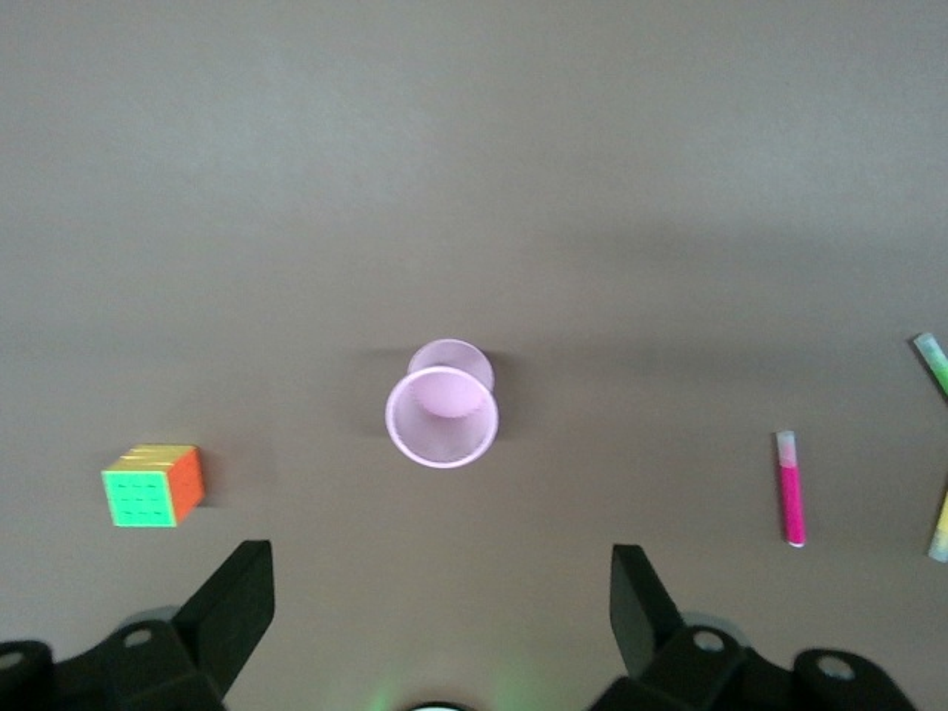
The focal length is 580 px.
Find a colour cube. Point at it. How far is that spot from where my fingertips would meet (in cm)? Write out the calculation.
Where the fingertips would meet: at (442, 578), depth ≈ 16.4 cm
Colour cube: at (151, 488), depth ≈ 54.0 cm
Ahead = object depth - fingertip depth = 54.0 - 16.4 = 37.6 cm
Right of the fingertips ≈ -29.9 cm
Down from the fingertips ≈ 5.7 cm
Distance = √(ahead² + right² + down²) = √(37.6² + (-29.9)² + 5.7²) = 48.4 cm
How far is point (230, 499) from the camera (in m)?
0.61
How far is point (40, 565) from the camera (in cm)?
64.0
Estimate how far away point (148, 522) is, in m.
0.55
